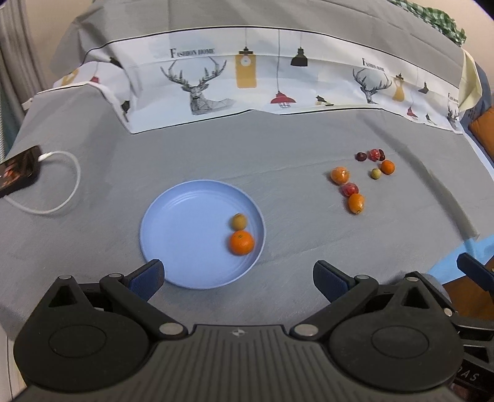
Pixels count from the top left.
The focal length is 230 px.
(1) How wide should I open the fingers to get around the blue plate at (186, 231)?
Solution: Approximately 0.195 m
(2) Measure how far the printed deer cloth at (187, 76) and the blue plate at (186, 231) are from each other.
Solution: Approximately 0.457 m
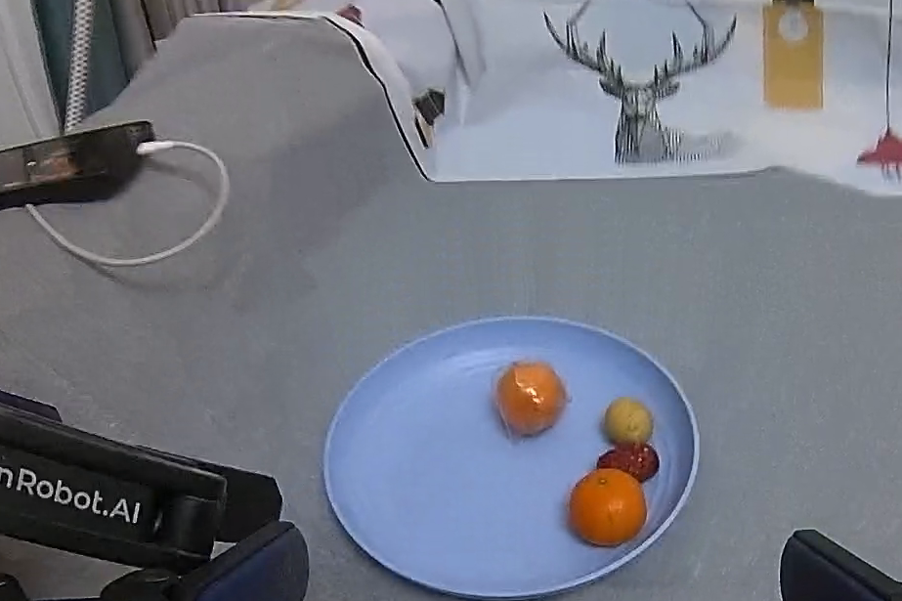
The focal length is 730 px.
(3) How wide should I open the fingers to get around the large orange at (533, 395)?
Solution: Approximately 0.037 m
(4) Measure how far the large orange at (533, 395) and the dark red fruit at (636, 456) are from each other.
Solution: Approximately 0.064 m
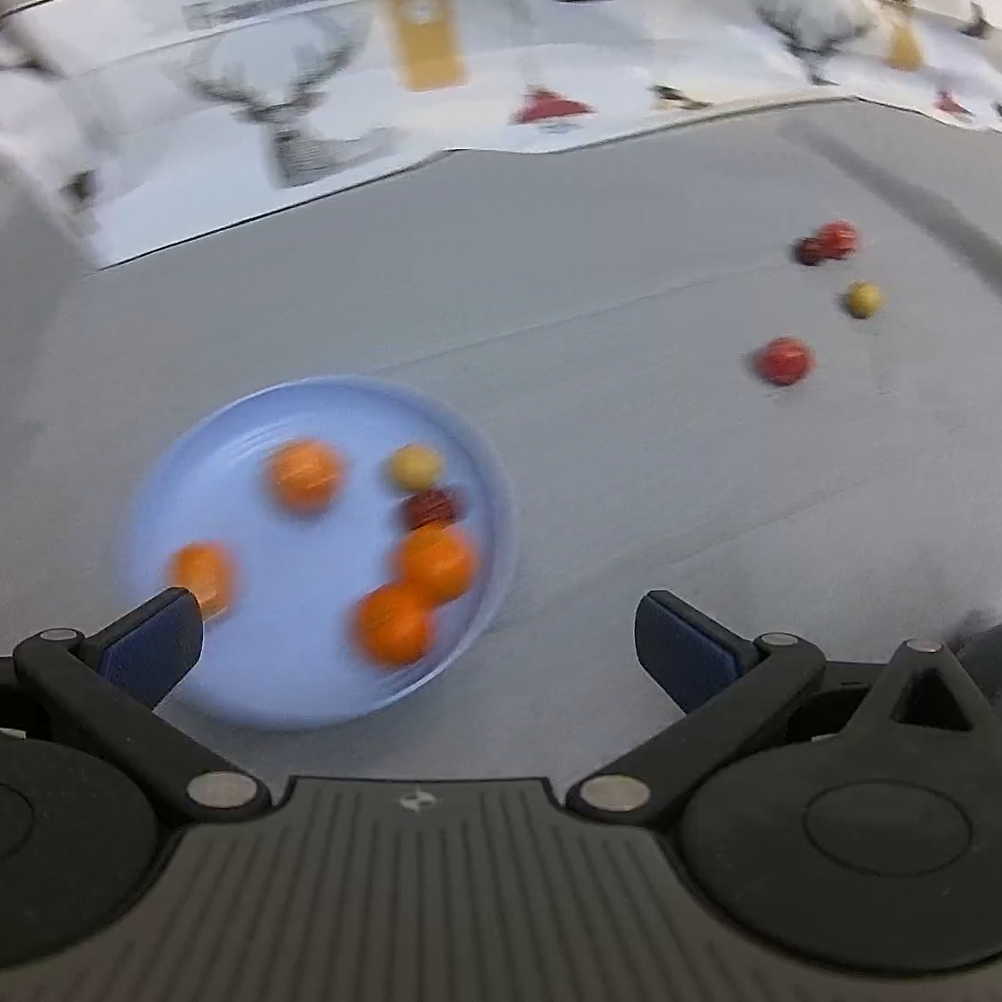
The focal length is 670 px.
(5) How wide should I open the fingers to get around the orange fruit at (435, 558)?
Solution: Approximately 0.037 m
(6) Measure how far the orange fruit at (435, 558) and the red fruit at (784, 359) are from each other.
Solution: Approximately 0.248 m
